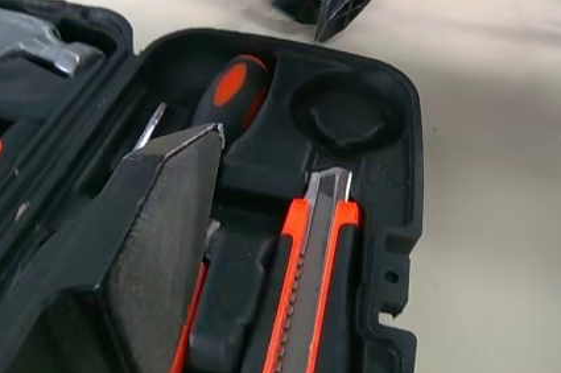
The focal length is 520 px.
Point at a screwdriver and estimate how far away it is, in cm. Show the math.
Position in the image: (231, 100)
Edge pixels: (210, 85), (259, 109)
Apparent size = sqrt((259 - 210)^2 + (109 - 85)^2) = 55 px
Actual size ≈ 2.6 cm
Distance from the camera = focal length * actual size / apparent size = 520 * 2.6 / 55 = 24.6 cm
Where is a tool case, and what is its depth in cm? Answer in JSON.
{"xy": [106, 278], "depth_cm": 5.9}
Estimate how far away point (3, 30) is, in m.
0.264
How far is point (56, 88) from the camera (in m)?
0.239
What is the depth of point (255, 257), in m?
0.188
